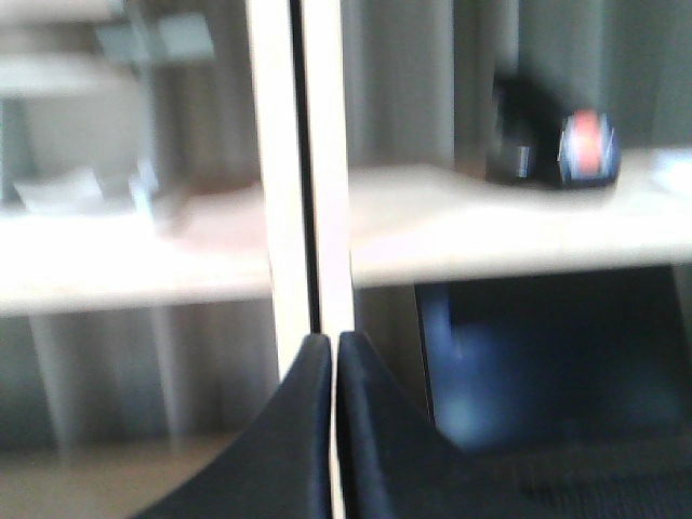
What depth does the camera see point (511, 402) at in inches?
23.0 inches.
What depth does the camera see point (541, 494) at in inches?
20.9 inches.
What depth does the camera see point (600, 436) at in inches?
23.1 inches.
What depth does the camera see point (140, 484) at in inches?
23.5 inches.
What depth does the camera see point (585, 305) at in inches?
24.0 inches.
